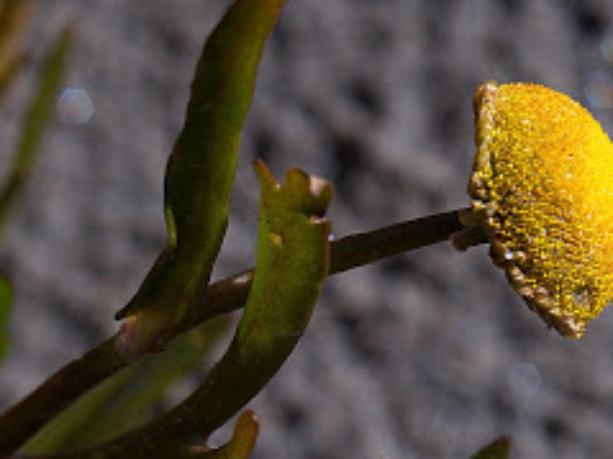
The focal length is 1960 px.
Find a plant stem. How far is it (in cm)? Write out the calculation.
Location: (344, 257)
Endpoints: (185, 319), (462, 219)
Apparent size = sqrt((462 - 185)**2 + (319 - 219)**2) = 294 px
True size ~ 1.0 cm
Distance from the camera = focal length * true size / apparent size = 1960 * 1.0 / 294 = 6.7 cm
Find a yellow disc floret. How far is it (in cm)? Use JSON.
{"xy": [552, 201], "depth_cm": 6.7}
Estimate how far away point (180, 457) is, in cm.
7.1
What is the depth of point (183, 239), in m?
0.069
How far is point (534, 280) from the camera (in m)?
0.068
